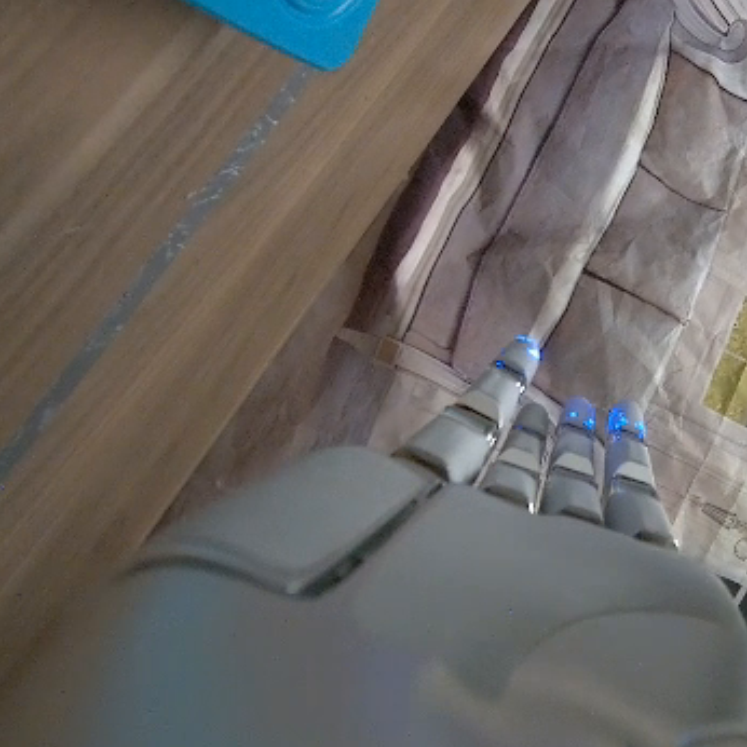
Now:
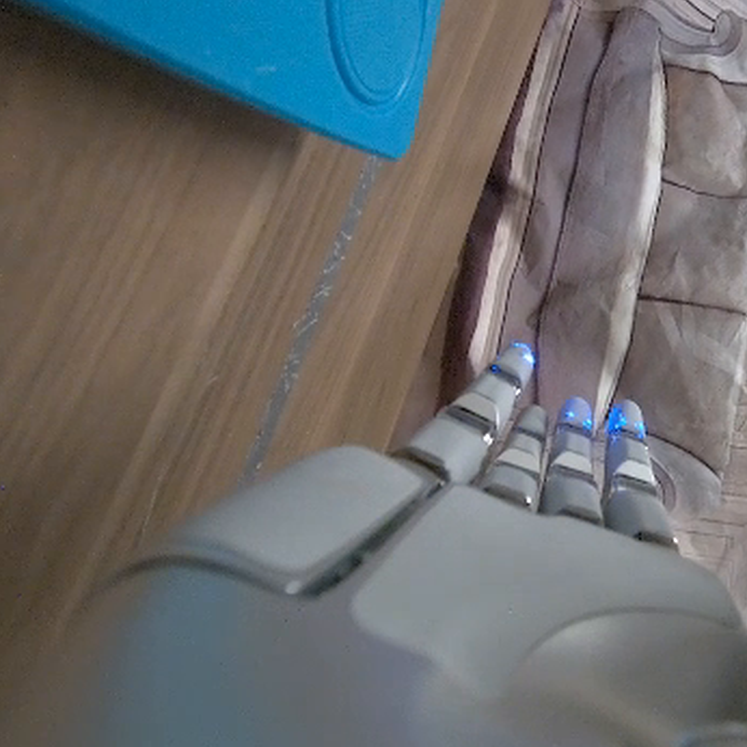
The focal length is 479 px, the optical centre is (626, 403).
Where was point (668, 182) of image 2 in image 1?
[643, 168]
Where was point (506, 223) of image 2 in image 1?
[469, 152]
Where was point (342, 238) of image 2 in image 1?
[266, 120]
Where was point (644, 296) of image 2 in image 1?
[589, 272]
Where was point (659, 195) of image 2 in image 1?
[632, 178]
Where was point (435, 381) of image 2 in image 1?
[353, 287]
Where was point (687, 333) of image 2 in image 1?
[621, 321]
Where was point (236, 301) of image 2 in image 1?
[118, 155]
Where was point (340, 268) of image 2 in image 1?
[258, 150]
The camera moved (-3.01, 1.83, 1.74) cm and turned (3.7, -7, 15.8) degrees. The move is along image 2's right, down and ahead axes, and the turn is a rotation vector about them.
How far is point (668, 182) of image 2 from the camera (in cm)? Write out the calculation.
Match in image 1: (643, 168)
Lens distortion: small, but non-square pixels can throw off triangulation
Estimated depth ≈ 68.2 cm
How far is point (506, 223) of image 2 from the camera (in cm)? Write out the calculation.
Match in image 1: (469, 152)
Lens distortion: small, but non-square pixels can throw off triangulation
Estimated depth ≈ 60.1 cm
